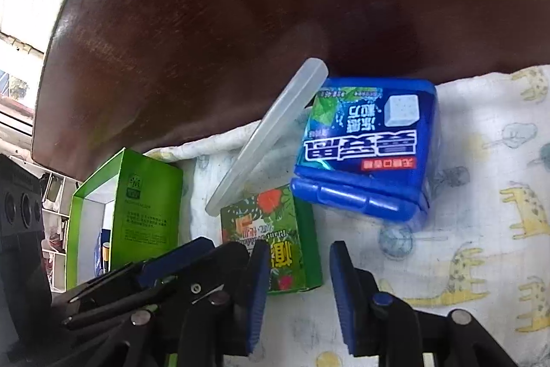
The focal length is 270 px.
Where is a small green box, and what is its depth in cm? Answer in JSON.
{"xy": [272, 216], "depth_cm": 15.5}
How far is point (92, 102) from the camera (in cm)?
15.7
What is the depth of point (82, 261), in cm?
31.5
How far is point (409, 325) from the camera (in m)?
0.064
